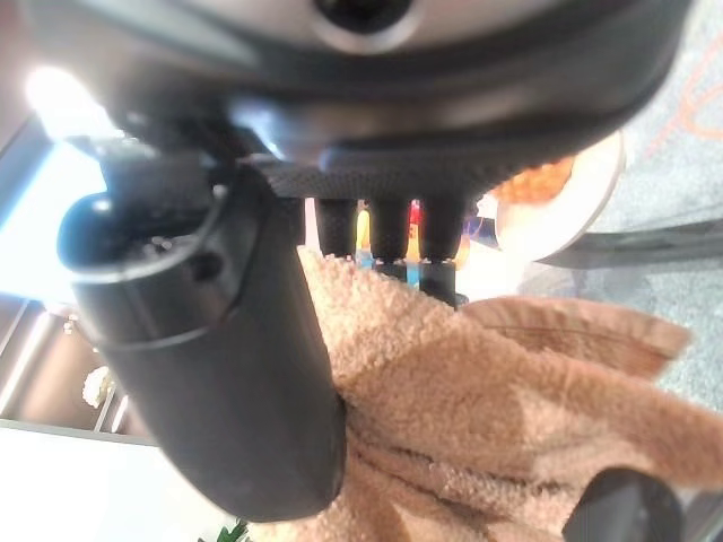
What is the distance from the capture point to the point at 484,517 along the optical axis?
0.293ft

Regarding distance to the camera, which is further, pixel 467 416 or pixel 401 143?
pixel 467 416

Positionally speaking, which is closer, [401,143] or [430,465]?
[401,143]

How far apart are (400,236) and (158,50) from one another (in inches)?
3.63

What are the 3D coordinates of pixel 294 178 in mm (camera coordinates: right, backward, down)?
(-14, -73, -22)

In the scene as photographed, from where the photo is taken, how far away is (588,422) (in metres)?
0.09

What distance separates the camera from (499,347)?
0.08 meters

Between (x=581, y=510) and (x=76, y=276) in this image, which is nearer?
(x=76, y=276)

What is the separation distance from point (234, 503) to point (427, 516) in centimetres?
4.9

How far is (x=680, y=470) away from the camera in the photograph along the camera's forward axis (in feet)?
0.29

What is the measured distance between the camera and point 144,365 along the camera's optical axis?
0.05 meters

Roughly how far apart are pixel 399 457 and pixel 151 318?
0.07 m

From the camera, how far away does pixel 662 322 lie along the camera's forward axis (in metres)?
0.11

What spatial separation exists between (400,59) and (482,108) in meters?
0.01

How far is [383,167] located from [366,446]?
0.07 metres

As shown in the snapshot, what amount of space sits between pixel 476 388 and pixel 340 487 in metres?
0.04

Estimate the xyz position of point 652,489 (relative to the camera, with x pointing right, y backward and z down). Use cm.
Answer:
(6.6, -7.7, 4.7)

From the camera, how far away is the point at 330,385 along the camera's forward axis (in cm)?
7.4

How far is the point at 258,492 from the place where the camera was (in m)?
0.07

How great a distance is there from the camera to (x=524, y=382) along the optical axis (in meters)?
0.08

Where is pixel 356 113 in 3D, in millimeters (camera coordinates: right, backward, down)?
(0, -49, -24)
